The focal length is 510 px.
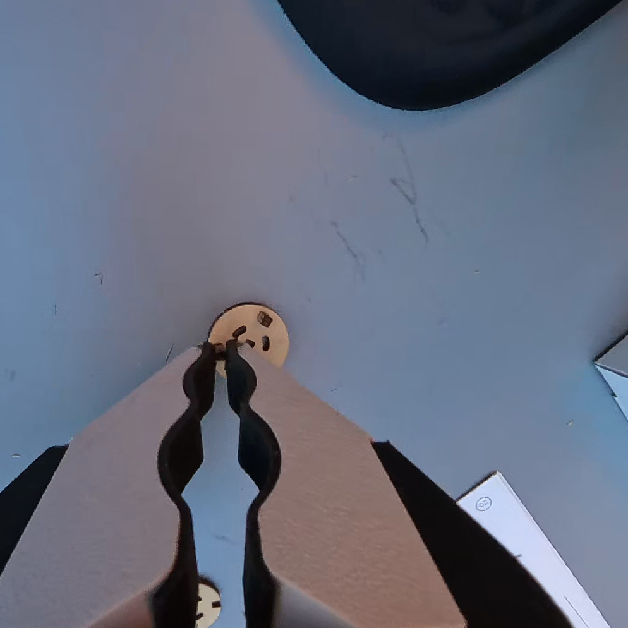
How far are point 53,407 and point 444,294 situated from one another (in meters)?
0.132

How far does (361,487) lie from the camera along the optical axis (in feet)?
0.280

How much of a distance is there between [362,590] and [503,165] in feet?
0.476

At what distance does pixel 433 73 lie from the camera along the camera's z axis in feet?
0.492

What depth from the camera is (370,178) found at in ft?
0.540

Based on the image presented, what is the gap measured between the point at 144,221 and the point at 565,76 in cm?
13.0

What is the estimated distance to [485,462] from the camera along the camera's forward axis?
20.2cm

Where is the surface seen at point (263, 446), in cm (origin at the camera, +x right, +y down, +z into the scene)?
(-1.0, 2.6, 9.6)

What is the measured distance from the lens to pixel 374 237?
0.554 feet

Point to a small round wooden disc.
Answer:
(254, 333)

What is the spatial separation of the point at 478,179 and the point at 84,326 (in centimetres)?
12.8

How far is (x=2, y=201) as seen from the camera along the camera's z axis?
5.24 inches

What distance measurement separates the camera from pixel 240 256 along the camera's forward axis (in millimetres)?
157

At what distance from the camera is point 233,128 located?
149 mm

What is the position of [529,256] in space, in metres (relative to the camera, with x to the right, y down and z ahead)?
(0.068, -0.016, 0.187)
